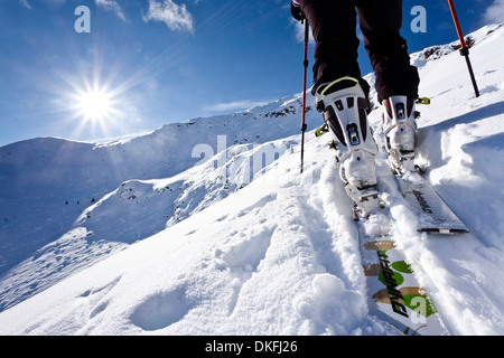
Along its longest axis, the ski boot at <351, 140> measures 34.3 centimetres.
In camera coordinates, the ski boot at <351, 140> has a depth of 66.2 centimetres.
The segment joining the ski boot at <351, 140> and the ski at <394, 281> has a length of 33.6 centimetres.
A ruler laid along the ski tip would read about 9.5 centimetres.
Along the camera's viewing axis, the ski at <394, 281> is 47.1 centimetres out.
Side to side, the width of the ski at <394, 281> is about 8.7 centimetres.
